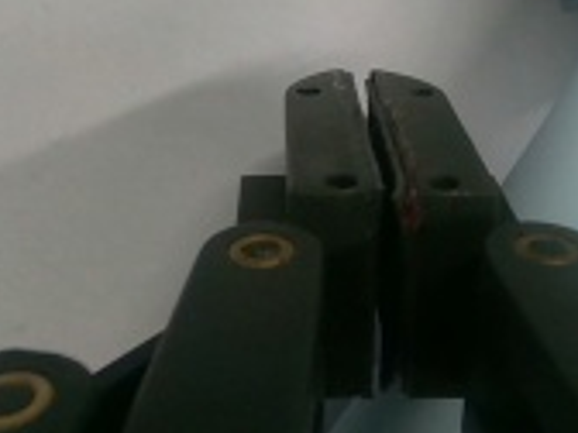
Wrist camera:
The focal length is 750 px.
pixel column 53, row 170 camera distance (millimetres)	111
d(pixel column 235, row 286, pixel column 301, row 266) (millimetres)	7
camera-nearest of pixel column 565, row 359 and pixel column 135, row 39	pixel column 565, row 359
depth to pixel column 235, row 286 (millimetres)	71
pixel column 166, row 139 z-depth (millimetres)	113
